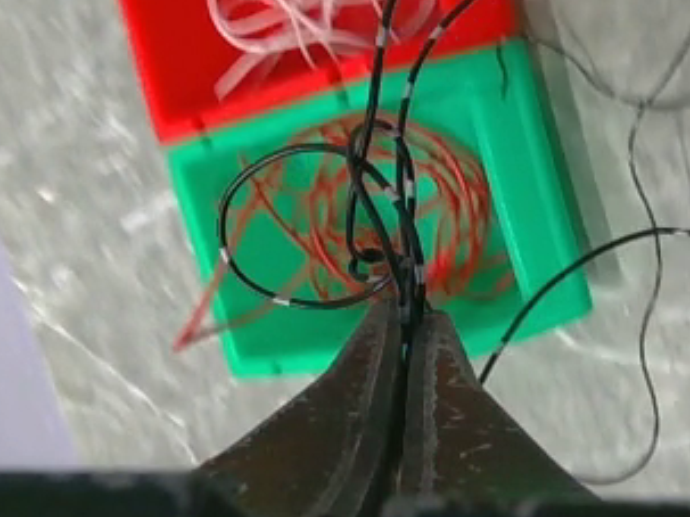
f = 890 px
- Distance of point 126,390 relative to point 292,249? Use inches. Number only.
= 10.6
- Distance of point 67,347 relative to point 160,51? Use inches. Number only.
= 13.6
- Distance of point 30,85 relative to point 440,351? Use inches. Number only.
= 23.5
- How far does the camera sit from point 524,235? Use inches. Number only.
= 14.4
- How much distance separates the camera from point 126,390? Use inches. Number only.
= 26.8
